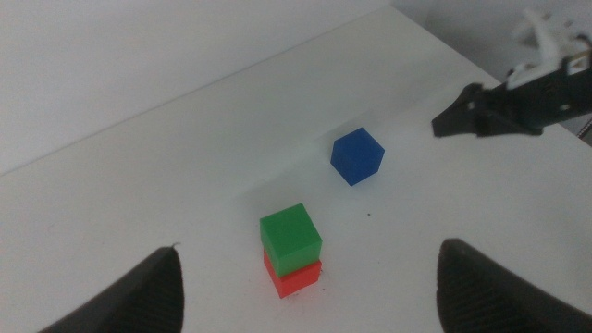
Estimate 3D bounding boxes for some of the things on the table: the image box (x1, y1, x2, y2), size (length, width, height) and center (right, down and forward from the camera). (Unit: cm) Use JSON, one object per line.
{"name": "blue cube", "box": [331, 128, 385, 186], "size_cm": [5.6, 5.4, 5.0], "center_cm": [8.3, -0.7, 57.8]}

